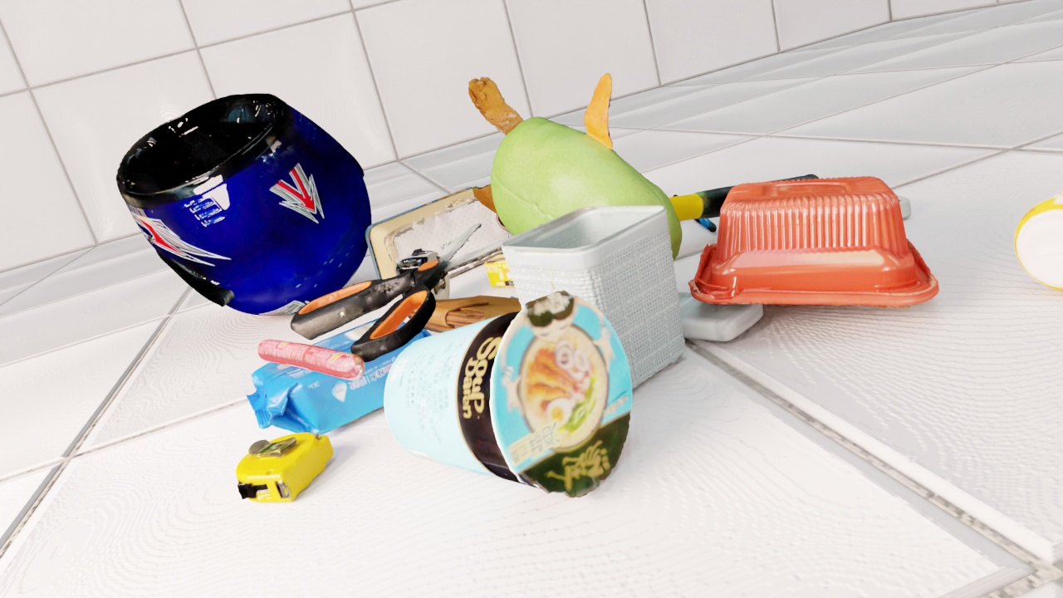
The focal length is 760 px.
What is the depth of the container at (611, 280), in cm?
53.5
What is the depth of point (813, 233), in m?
0.539
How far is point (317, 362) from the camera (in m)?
0.542
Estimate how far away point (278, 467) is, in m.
0.497
